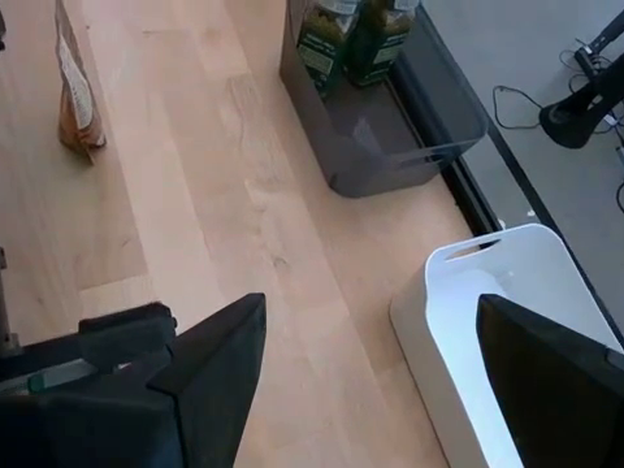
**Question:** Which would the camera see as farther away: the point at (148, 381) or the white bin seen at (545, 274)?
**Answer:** The white bin seen at (545, 274)

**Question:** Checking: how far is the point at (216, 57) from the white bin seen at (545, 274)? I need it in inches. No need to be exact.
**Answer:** 15 inches

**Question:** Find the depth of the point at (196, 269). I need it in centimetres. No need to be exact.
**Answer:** 33 centimetres

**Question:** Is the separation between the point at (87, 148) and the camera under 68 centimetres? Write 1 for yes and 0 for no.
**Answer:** 1

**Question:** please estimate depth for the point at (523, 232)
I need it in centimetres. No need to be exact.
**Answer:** 33 centimetres

